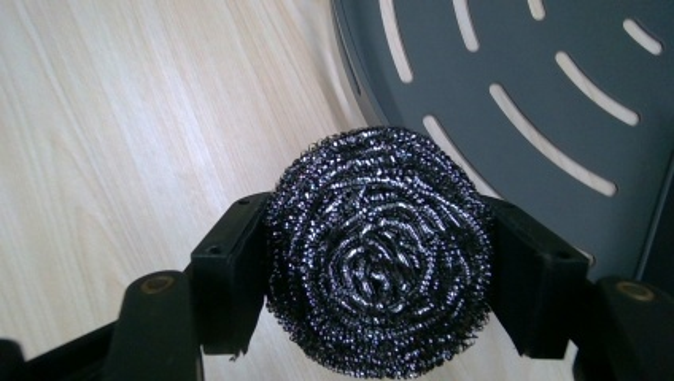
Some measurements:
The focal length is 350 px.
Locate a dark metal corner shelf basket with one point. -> (547, 96)
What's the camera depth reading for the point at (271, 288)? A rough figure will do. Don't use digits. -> seven centimetres
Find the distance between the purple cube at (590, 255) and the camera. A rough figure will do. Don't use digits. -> not in the image
